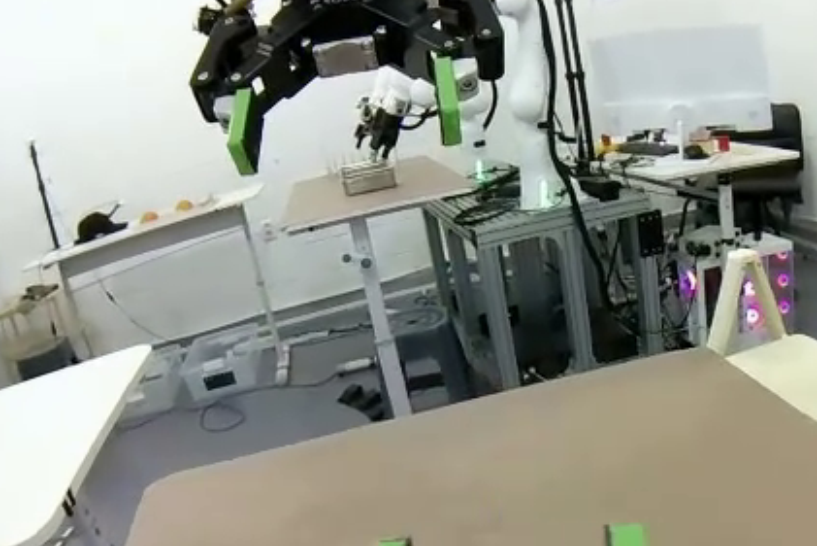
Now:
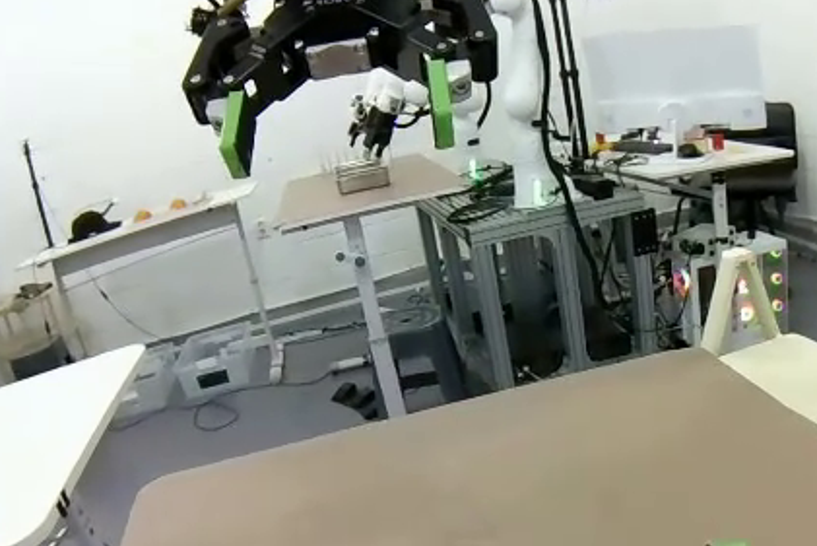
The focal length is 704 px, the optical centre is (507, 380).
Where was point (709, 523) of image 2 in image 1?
[711, 523]
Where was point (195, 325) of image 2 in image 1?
[201, 327]
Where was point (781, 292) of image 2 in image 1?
[787, 294]
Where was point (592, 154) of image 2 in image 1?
[598, 156]
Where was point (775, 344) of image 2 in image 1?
[781, 345]
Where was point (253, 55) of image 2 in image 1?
[260, 53]
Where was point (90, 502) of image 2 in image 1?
[95, 502]
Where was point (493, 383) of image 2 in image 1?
[499, 384]
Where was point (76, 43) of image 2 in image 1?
[82, 45]
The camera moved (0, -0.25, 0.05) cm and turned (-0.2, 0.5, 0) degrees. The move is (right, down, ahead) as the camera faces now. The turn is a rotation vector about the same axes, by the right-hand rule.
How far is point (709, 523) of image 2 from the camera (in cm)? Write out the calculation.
In image 1: (711, 523)
Lens distortion: too large to triangulate
Depth ≈ 47.8 cm
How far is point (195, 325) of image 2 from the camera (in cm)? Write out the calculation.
In image 1: (201, 327)
Lens distortion: too large to triangulate
Depth ≈ 356.8 cm
